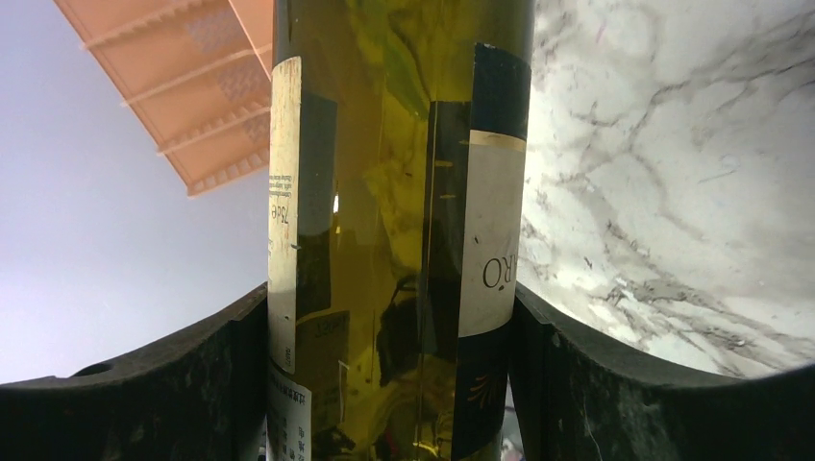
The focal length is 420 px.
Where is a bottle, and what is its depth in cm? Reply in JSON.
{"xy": [400, 72], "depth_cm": 8.8}
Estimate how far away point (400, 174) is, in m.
0.091
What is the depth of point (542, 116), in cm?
24.8
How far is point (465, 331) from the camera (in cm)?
9.9
